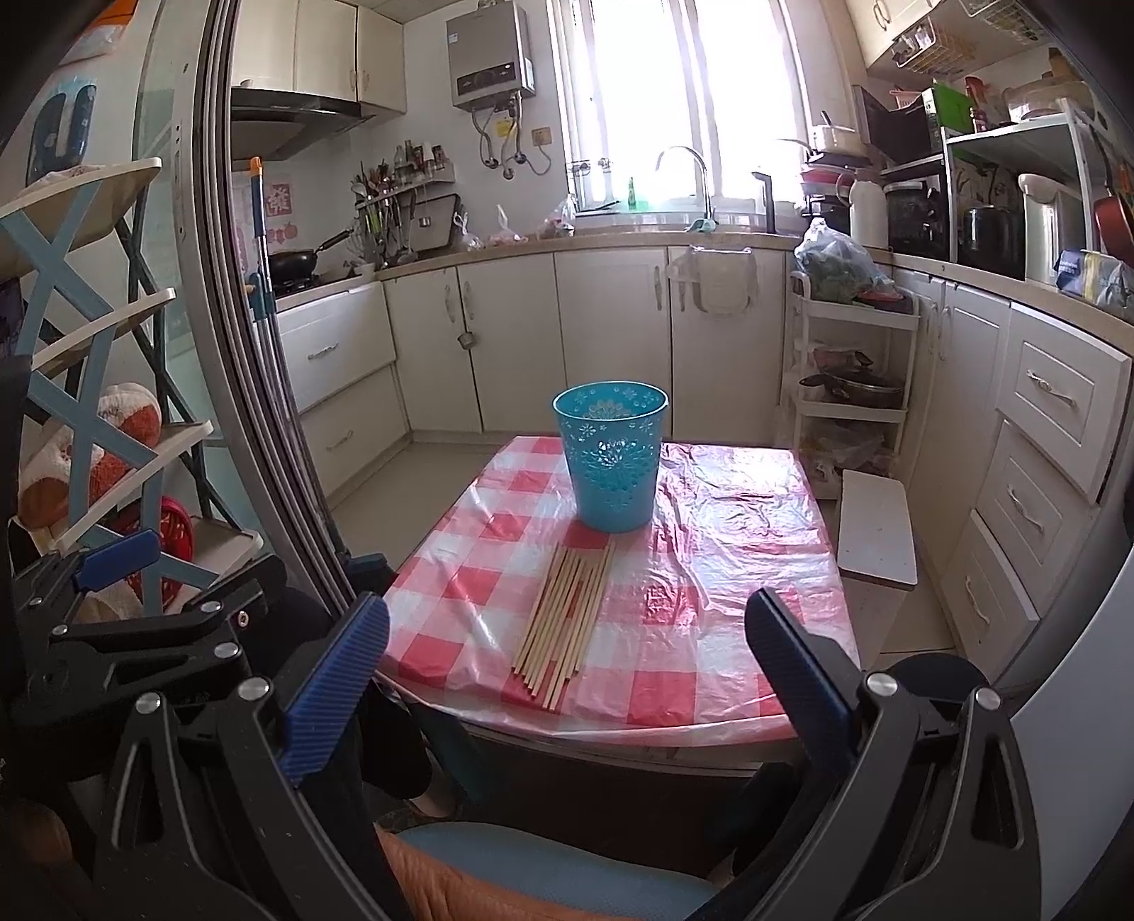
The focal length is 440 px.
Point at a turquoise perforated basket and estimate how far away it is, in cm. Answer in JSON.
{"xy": [604, 424], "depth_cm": 47.1}
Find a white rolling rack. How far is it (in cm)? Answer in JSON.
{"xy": [805, 312], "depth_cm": 102.9}
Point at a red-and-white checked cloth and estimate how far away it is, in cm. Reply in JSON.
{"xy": [671, 673], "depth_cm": 35.8}
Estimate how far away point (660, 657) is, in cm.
37.7
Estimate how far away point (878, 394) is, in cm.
107.5
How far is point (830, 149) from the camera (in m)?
1.08
